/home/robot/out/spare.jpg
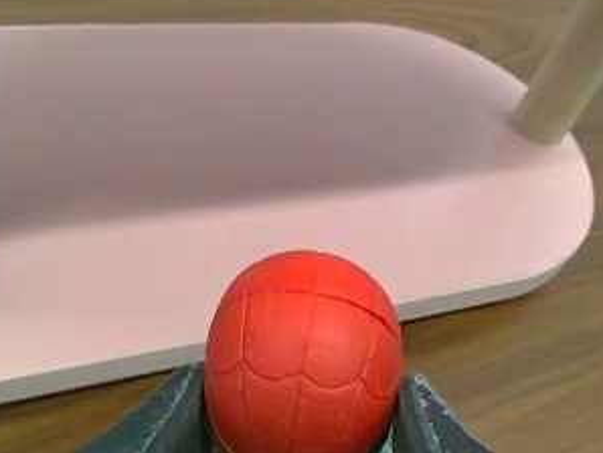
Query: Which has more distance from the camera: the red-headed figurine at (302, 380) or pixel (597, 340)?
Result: pixel (597, 340)
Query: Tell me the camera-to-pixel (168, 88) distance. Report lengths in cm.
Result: 36.4 cm
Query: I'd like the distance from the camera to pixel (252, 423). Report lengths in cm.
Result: 12.4 cm
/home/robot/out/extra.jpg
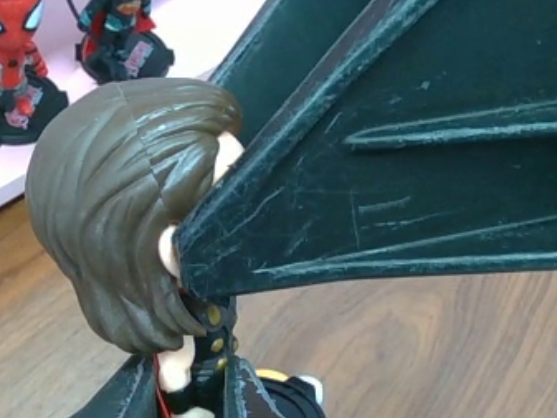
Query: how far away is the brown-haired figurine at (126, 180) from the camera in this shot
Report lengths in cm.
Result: 10.9 cm
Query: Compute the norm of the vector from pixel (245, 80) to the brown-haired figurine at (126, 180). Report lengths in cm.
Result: 5.6 cm
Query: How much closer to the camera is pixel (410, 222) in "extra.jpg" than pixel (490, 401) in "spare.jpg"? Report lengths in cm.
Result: 21.3 cm
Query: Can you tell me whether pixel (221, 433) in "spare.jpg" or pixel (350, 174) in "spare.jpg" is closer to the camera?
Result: pixel (221, 433) in "spare.jpg"
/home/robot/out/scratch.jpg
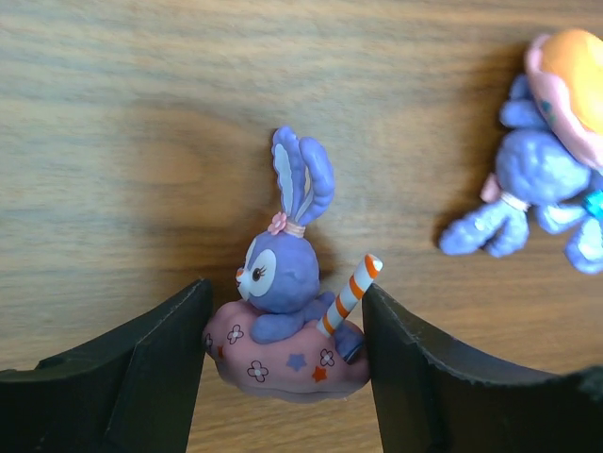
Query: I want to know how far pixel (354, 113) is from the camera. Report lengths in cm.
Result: 14.8 cm
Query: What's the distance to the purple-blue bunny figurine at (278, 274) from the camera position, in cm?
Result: 11.6 cm
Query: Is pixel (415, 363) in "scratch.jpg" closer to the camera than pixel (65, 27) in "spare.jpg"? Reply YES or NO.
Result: YES
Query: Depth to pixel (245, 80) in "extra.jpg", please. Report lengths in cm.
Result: 15.5 cm
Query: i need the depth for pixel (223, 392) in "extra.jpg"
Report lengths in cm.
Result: 12.6 cm
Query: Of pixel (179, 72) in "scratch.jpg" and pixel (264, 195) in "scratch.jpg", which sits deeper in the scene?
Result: pixel (264, 195) in "scratch.jpg"
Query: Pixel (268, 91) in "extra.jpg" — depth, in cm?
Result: 15.7 cm
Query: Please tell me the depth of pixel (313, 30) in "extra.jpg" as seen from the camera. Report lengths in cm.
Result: 15.6 cm
